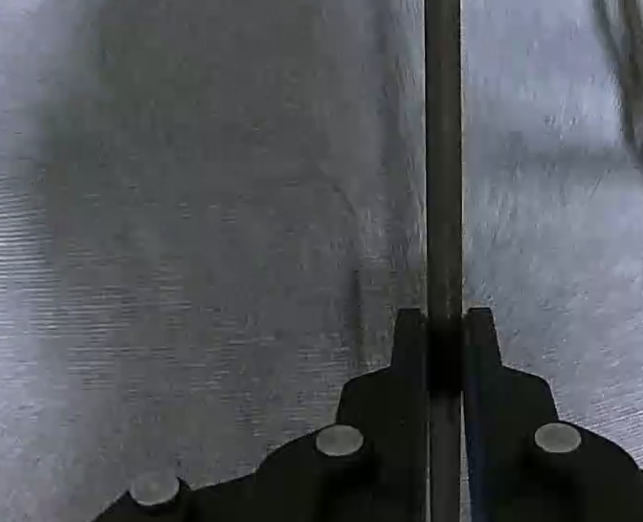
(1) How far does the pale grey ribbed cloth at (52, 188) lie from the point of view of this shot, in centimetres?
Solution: Roughly 13.3 centimetres.
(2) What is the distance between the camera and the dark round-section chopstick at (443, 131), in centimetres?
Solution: It's about 11.6 centimetres away.
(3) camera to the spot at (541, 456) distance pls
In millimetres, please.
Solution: Looks like 75 millimetres.
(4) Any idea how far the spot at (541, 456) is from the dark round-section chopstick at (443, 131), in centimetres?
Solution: That's roughly 6.8 centimetres.
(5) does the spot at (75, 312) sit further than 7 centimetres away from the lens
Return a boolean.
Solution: True
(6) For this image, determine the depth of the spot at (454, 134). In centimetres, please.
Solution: 11.6 centimetres.
